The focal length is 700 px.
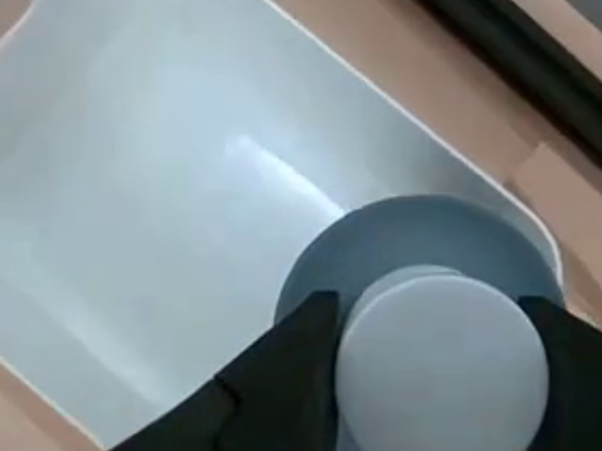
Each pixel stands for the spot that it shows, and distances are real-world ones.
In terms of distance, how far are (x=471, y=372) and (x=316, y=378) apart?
21 mm

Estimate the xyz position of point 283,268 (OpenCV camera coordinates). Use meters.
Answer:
(-0.006, 0.017, 0.281)

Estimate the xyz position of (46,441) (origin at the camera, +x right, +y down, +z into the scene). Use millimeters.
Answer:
(-96, 82, 279)

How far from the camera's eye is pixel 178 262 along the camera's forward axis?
0.28 m

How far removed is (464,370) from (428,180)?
197 mm

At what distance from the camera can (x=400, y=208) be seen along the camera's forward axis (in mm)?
118

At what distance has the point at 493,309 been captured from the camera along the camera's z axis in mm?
87

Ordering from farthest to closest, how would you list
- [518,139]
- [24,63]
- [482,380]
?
[518,139]
[24,63]
[482,380]

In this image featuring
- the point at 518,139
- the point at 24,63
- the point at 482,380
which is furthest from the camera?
the point at 518,139

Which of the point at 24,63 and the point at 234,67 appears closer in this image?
the point at 24,63

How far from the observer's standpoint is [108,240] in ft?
0.93

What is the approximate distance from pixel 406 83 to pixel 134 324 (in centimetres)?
14.6

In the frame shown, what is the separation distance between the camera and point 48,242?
0.28 meters

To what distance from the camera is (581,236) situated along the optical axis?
280mm

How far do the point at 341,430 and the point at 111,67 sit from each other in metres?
0.23

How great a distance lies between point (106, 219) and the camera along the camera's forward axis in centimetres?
28.5

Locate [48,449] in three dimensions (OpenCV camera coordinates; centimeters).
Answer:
(-9.5, 8.5, 27.8)

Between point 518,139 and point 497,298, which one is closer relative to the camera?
point 497,298

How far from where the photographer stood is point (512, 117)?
0.28 meters

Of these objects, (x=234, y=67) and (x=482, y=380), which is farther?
(x=234, y=67)

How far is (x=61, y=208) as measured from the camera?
0.29 metres

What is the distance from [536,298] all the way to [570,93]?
19.8cm

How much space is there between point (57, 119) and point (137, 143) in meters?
0.03
